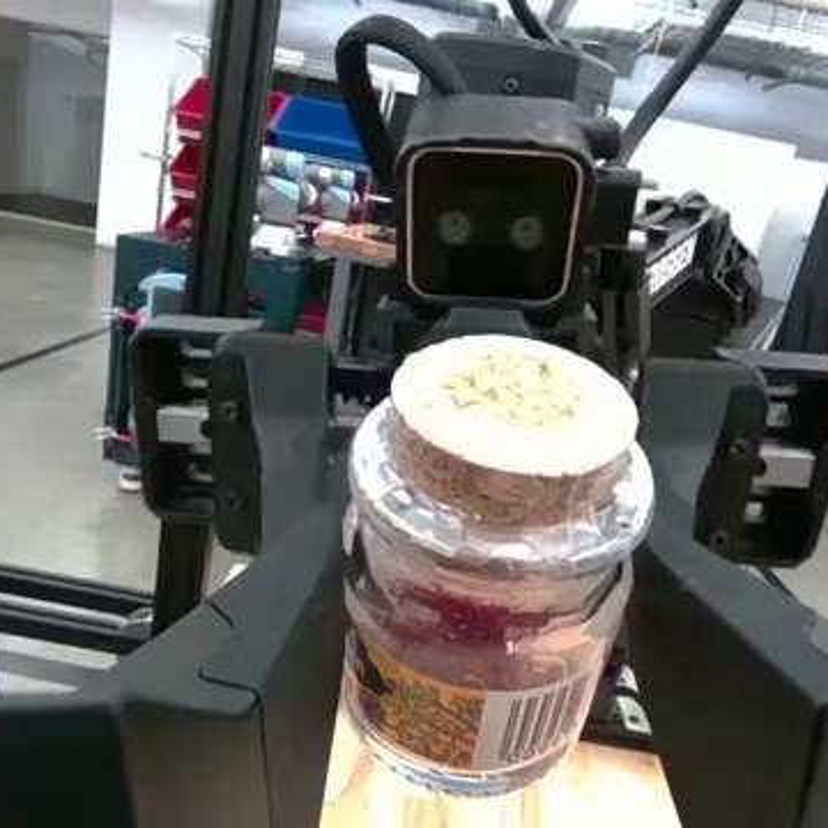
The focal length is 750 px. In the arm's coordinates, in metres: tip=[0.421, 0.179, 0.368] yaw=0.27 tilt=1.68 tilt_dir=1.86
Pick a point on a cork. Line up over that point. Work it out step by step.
Cork: at (514, 424)
Going straight down, the gripper lands at: (489, 545)
Gap right in the picture ≈ -0.002 m
Gap up in the picture ≈ -0.015 m, ignoring height (the point only appears above the landing spot because of the viewpoint)
Picture right, in the arm's axes = (cos(yaw), sin(yaw)) = (cos(0.27), sin(0.27)) = (0.964, 0.267)
Picture up, in the arm's axes = (-sin(yaw), cos(yaw)) = (-0.267, 0.964)
Move = gap right × picture right + gap up × picture up = -0.002 × (0.964, 0.267) + (-0.015) × (-0.267, 0.964) = (0.002, -0.015) m
Target = tip + move = (0.421, 0.179) + (0.002, -0.015) = (0.423, 0.164) m
Length of the move = √(0.002² + (-0.015)²) = 0.015 m
Lined up before the move (within 0.02 m)? 0.015 < 0.02, so yes
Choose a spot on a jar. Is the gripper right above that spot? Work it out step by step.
Jar: at (488, 548)
Going straight down, the gripper lands at: (489, 545)
Gap right in the picture ≈ -0.004 m
Gap up in the picture ≈ -0.022 m
Picture right, in the arm's axes = (cos(yaw), sin(yaw)) = (cos(0.27), sin(0.27)) = (0.964, 0.267)
Picture up, in the arm's axes = (-sin(yaw), cos(yaw)) = (-0.267, 0.964)
Move = gap right × picture right + gap up × picture up = -0.004 × (0.964, 0.267) + (-0.022) × (-0.267, 0.964) = (0.002, -0.022) m
Target = tip + move = (0.421, 0.179) + (0.002, -0.022) = (0.423, 0.157) m
Length of the move = √(0.002² + (-0.022)²) = 0.022 m
Lined up (within 0.02 m)? 0.022 ≥ 0.02, so no
